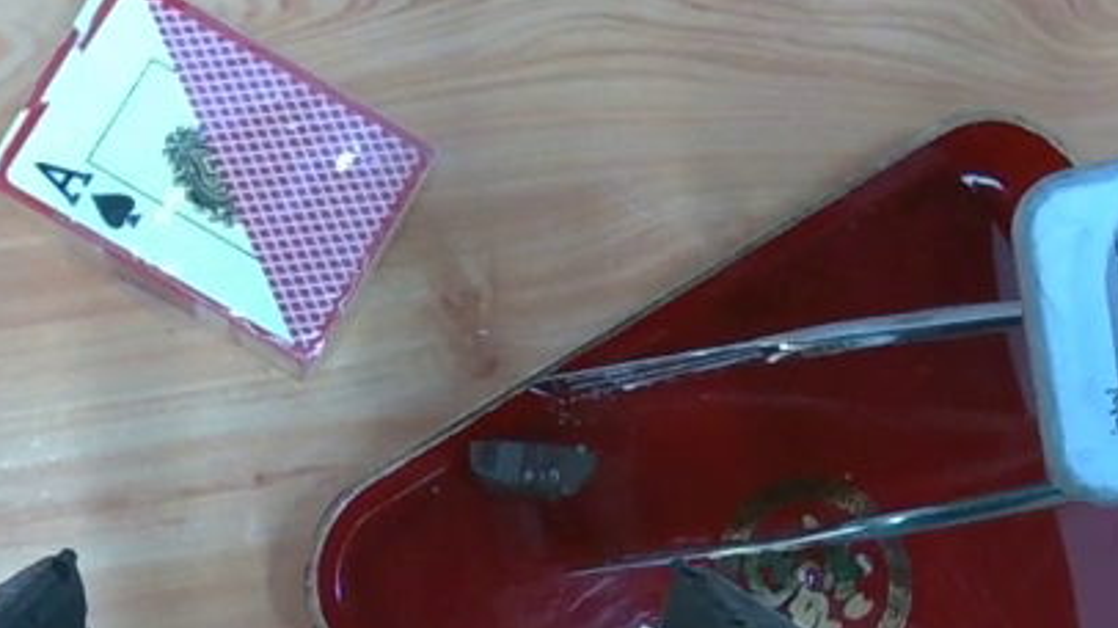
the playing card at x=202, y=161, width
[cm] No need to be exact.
7 centimetres

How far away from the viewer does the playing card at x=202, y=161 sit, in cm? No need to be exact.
29 centimetres

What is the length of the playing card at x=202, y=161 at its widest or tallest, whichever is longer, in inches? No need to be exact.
4 inches

